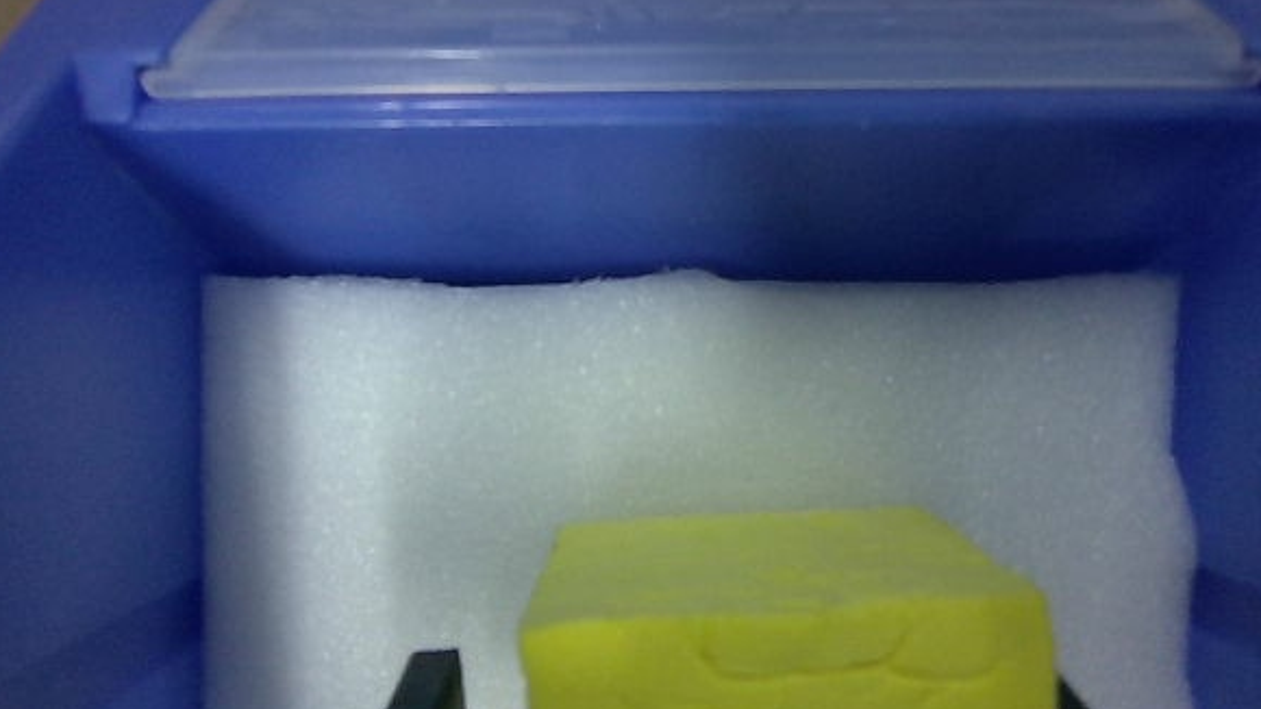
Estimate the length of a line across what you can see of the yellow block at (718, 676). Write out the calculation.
Physical size ≈ 6.0 cm
Edges: (527, 676), (1053, 676)
Size in pixels = 1053 - 527 = 526 px
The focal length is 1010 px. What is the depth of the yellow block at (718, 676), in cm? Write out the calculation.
Distance = focal length × physical size / size in pixels = 1010 × 6.0 / 526 = 11.5 cm
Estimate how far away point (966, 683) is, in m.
0.114
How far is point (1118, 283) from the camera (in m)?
0.175
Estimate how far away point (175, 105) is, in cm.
14.1
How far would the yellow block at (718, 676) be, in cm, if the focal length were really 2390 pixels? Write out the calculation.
Distance = focal length × physical size / size in pixels = 2390 × 6.0 / 526 = 27.3 cm
